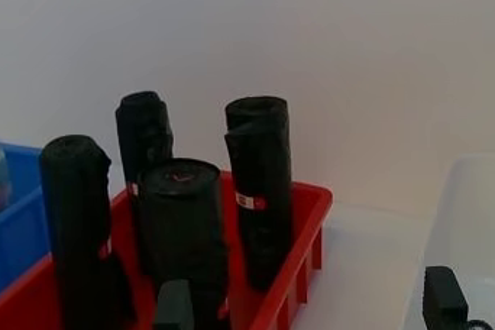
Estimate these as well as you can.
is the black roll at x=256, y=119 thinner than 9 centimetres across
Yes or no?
yes
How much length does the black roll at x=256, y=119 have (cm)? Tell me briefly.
The longest visible dimension of the black roll at x=256, y=119 is 15.8 centimetres.
